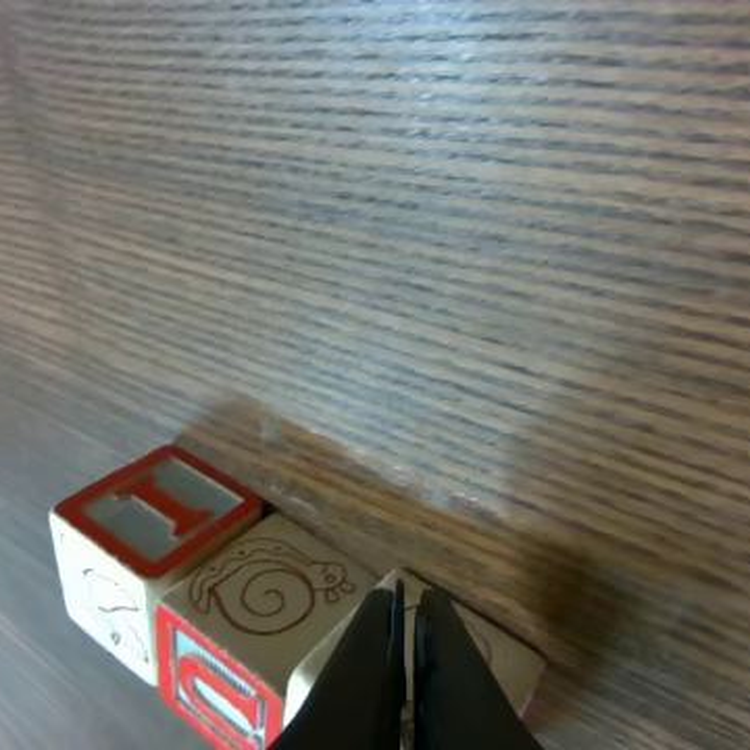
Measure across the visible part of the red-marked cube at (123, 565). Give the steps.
Physical span ≈ 4.1 cm
Edges: (83, 629), (193, 454)
Apparent span = √((193 − 83)² + (629 − 454)²) = 207 px
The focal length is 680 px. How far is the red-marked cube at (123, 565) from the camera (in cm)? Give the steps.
Distance from the camera = focal length × physical span / apparent span = 680 × 4.1 / 207 = 13.5 cm
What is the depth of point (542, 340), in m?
0.091
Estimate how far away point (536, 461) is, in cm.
9.8
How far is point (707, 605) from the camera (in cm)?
9.1
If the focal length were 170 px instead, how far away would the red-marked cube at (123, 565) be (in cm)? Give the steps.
Distance from the camera = focal length × physical span / apparent span = 170 × 4.1 / 207 = 3.4 cm
